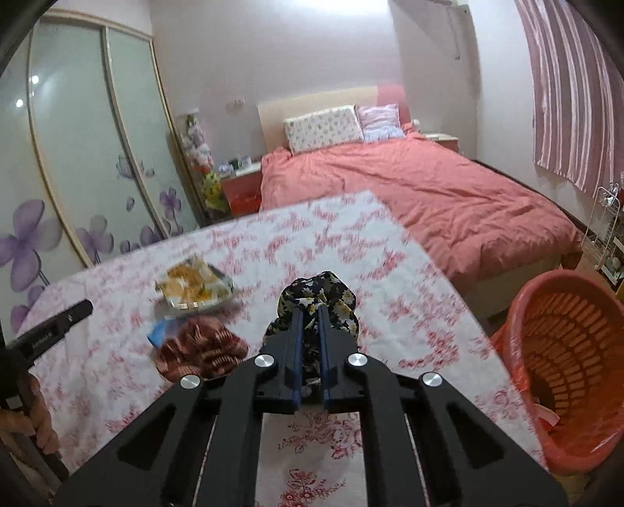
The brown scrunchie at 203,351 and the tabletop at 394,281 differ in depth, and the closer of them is the brown scrunchie.
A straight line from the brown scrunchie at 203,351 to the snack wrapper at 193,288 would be 0.12 meters long.
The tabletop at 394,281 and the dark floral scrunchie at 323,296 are 0.16 meters apart.
